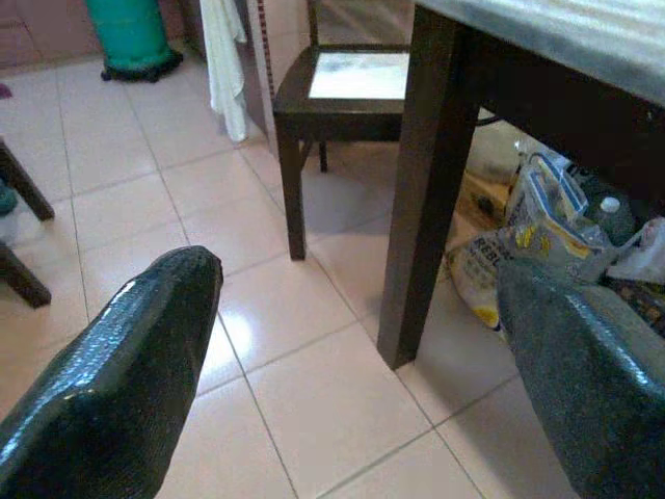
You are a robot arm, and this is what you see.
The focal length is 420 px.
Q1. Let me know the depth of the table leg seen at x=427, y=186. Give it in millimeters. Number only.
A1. 500

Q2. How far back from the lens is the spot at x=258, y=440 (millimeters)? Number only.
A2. 777

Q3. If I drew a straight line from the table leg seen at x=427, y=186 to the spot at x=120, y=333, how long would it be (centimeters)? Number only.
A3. 46.7

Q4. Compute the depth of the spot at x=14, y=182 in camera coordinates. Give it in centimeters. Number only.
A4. 109.4

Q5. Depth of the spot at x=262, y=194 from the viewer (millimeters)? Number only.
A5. 1251

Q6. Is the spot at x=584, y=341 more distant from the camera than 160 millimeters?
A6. No.

